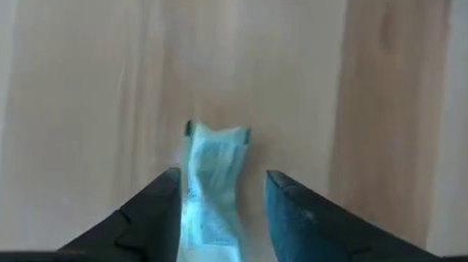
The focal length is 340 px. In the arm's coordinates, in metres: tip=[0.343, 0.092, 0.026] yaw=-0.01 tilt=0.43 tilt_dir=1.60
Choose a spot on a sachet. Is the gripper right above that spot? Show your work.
Sachet: at (211, 200)
Going straight down, the gripper lands at: (224, 183)
Offset right in the image ≈ -0.006 m
Offset up in the image ≈ -0.006 m
Image right, in the arm's axes = (cos(yaw), sin(yaw)) = (cos(-0.01), sin(-0.01)) = (1.000, -0.010)
Image up, in the arm's axes = (-sin(yaw), cos(yaw)) = (0.010, 1.000)
Move = offset right × image right + offset up × image up = -0.006 × (1.000, -0.010) + (-0.006) × (0.010, 1.000) = (-0.006, -0.006) m
New position = tip + move = (0.343, 0.092) + (-0.006, -0.006) = (0.337, 0.086) m
Length of the move = √((-0.006)² + (-0.006)²) = 0.008 m
Lined up (within 0.02 m)? 0.008 < 0.02, so yes
